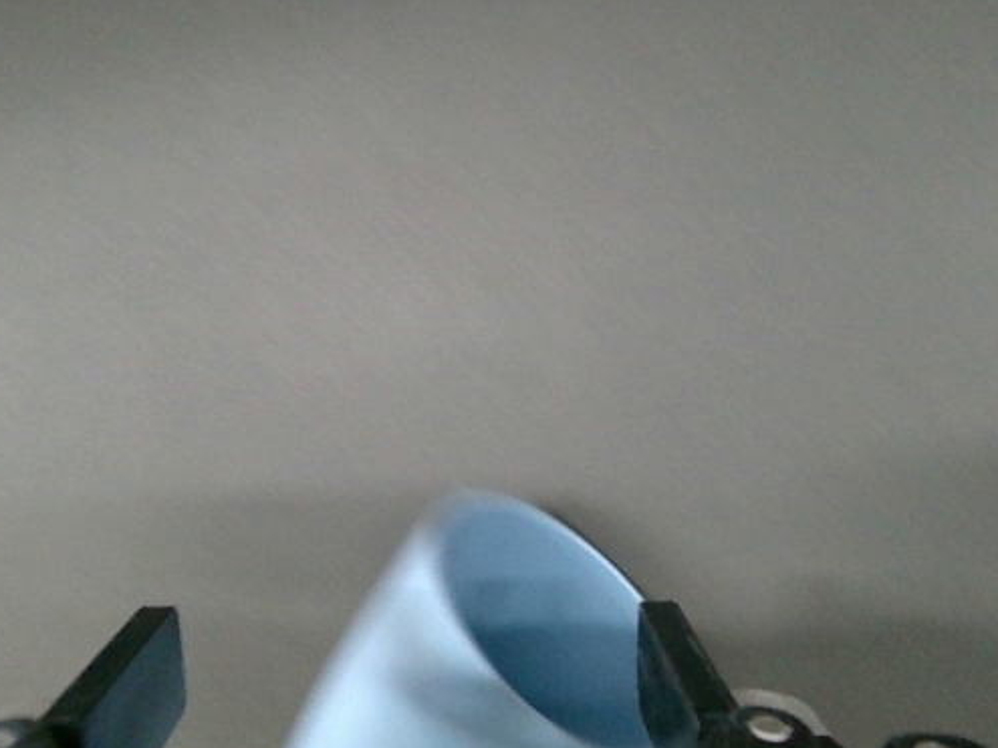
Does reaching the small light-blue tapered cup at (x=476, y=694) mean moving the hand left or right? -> right
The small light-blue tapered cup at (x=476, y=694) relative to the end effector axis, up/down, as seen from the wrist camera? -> 1.4 centimeters down
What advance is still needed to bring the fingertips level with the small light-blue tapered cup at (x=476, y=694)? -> about 0.9 centimeters
